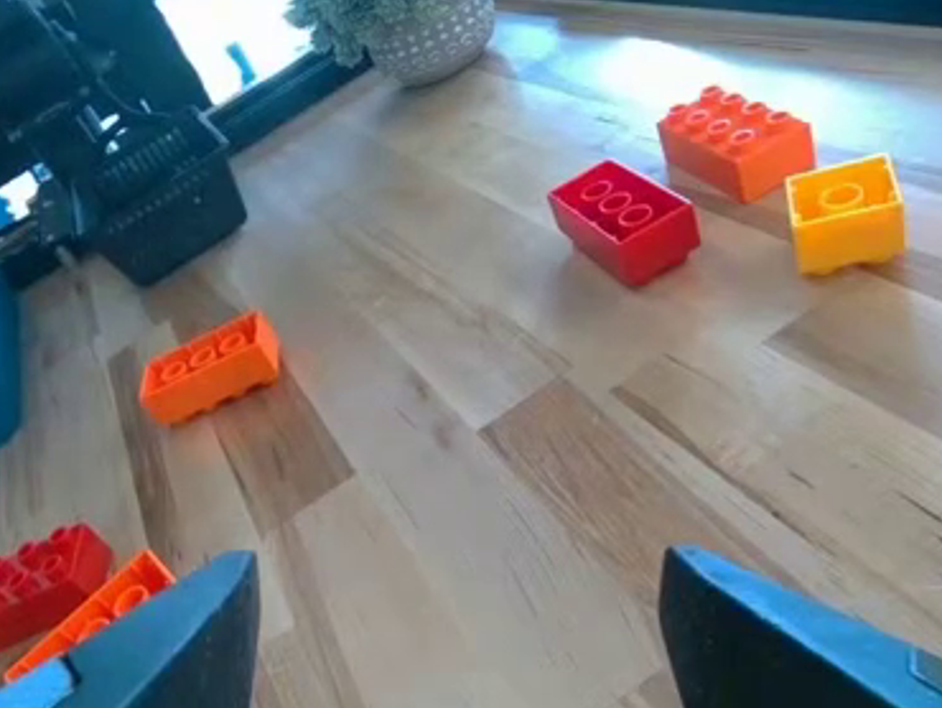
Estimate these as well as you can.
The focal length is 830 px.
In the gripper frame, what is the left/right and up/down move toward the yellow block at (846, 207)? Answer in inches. 5.5 inches to the right; 1.3 inches up
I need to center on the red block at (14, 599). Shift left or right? left
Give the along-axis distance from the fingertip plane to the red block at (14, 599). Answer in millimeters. approximately 176 millimeters
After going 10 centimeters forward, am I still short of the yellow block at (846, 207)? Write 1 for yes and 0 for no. 1
